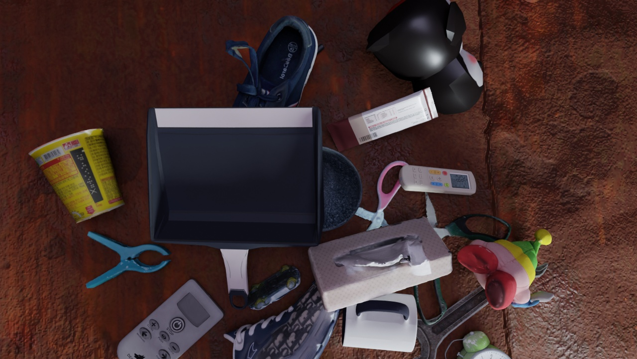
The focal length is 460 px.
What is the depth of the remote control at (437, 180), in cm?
70.4
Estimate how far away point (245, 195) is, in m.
0.585
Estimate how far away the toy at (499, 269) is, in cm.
66.1
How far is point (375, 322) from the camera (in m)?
0.601
